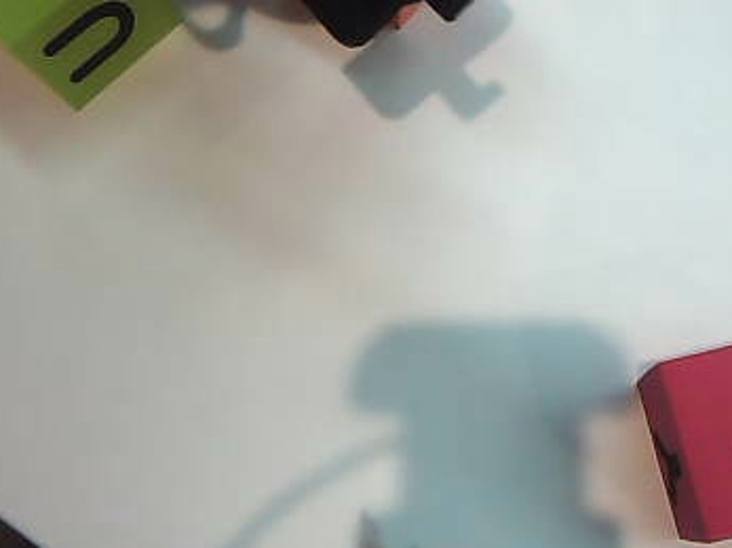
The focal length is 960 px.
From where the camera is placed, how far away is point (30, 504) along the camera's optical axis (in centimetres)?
33.1

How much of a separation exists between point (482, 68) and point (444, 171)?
42 mm

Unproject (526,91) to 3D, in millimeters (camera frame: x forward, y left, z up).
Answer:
(341, -58, 66)

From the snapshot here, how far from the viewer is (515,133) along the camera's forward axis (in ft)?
1.11

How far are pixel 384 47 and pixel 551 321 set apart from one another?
119 mm

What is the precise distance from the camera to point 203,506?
0.32 m

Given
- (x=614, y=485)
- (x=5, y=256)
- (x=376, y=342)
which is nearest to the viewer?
(x=614, y=485)

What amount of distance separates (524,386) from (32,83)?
21.1cm

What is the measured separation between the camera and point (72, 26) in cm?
32.7

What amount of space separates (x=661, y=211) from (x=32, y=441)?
0.22 m

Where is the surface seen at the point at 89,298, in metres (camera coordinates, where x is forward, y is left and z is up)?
(0.345, 0.094, -0.008)

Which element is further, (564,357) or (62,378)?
(62,378)

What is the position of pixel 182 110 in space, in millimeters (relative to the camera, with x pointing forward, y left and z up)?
(358, 66, 60)

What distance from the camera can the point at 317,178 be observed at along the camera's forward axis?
34.4cm

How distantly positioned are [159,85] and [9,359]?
10.8 centimetres

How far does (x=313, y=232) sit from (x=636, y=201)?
0.11m

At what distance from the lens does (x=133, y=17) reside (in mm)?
346

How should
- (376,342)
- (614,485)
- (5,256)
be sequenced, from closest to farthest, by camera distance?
1. (614,485)
2. (376,342)
3. (5,256)

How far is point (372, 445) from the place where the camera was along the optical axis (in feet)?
1.05

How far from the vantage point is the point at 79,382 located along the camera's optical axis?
33.8cm

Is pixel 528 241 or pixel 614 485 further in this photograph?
pixel 528 241

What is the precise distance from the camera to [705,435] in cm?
25.7
